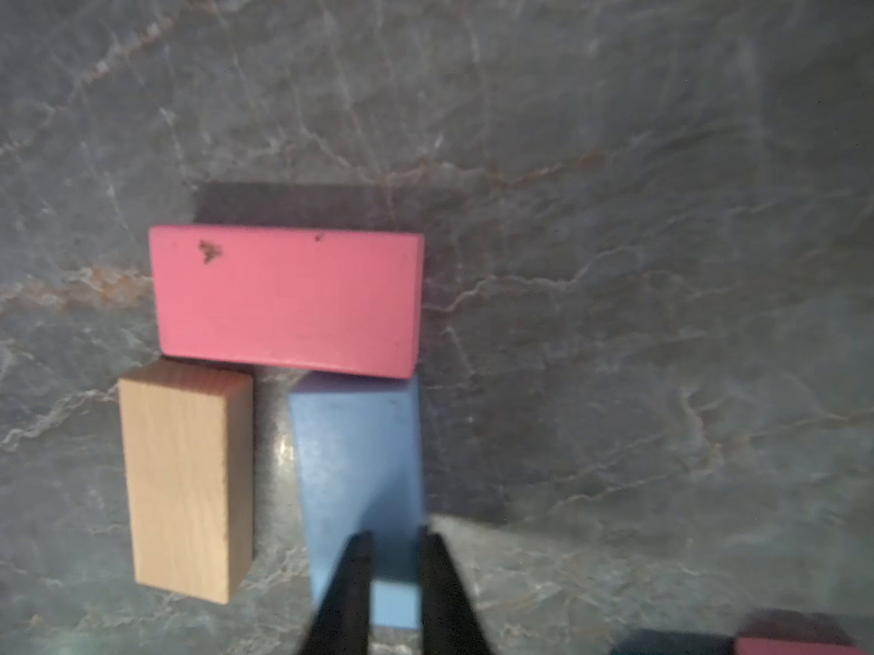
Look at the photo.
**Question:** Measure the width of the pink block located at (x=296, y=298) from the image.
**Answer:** 2.8 centimetres.

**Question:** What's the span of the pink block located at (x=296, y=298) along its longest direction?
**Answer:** 6.1 centimetres.

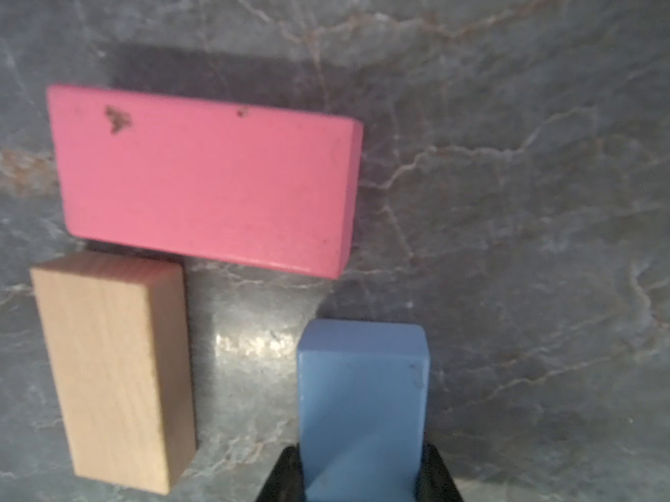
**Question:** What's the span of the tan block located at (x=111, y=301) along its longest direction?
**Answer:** 6.0 centimetres.

